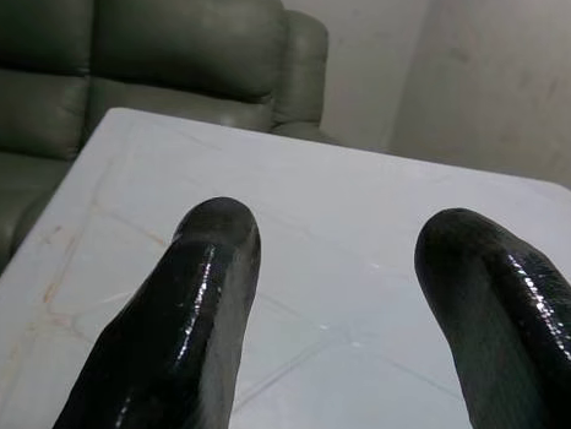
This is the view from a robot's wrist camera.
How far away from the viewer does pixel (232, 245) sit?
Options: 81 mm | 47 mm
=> 81 mm
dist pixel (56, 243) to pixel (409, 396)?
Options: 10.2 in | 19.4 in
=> 10.2 in
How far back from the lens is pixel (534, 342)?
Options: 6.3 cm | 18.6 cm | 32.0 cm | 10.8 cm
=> 6.3 cm
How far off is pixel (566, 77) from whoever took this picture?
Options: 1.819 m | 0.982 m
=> 0.982 m
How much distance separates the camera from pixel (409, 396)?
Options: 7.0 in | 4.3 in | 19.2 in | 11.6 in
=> 11.6 in
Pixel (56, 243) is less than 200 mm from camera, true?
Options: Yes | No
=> No
